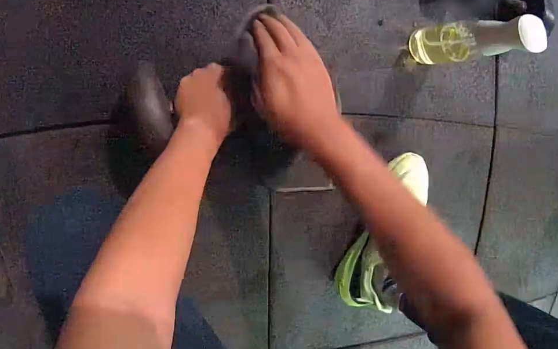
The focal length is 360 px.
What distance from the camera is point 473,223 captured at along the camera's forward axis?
0.72m

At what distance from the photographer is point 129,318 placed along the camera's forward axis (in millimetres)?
212

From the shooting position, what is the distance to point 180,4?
1.643 ft

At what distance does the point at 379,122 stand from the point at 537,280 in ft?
2.44

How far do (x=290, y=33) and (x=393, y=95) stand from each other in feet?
0.96

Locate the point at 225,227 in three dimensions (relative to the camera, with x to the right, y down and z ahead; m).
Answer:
(-0.091, 0.091, 0.608)

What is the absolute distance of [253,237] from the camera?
623 millimetres

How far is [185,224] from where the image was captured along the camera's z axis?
322 millimetres

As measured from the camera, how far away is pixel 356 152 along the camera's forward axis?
1.183 ft

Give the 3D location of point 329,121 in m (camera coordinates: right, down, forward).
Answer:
(0.053, -0.057, 0.372)

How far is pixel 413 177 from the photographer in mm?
597

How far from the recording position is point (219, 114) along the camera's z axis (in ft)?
1.46

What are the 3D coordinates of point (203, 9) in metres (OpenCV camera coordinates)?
(-0.112, -0.265, 0.516)

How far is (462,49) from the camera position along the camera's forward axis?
0.54 meters
